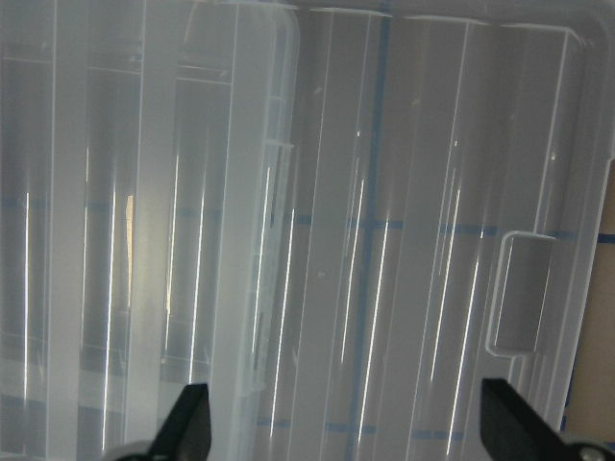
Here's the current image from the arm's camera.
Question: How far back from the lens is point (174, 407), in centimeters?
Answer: Looks like 12.8 cm.

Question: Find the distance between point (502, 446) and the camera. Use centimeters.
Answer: I'd say 13.0 cm.

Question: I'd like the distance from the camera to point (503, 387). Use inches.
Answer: Estimated at 5.2 in.

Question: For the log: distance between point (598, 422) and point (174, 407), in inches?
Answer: Roughly 21.6 in in a straight line.

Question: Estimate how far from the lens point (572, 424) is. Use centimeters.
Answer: I'd estimate 50.3 cm.

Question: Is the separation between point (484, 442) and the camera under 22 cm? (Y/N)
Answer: Y

